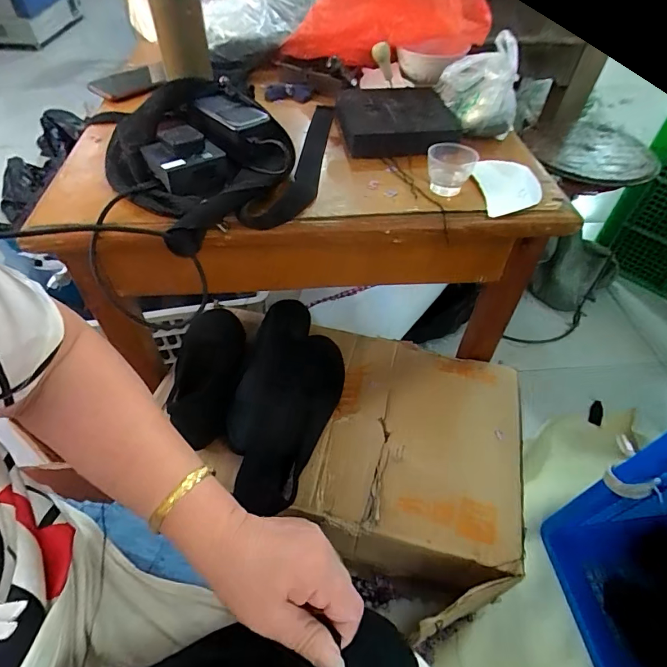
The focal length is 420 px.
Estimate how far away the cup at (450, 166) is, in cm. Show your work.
Edge pixels: (452, 142), (452, 197)
Actual span ≈ 6.5 cm
Span in the image = 197 − 142 = 55 px
Depth = focal length × actual span ÷ span in the image = 420 × 6.5 ÷ 55 = 49.6 cm
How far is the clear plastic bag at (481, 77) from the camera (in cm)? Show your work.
Edge pixels: (502, 30), (502, 139)
Actual span ≈ 14.6 cm
Span in the image = 139 − 30 = 109 px
Depth = focal length × actual span ÷ span in the image = 420 × 14.6 ÷ 109 = 56.3 cm
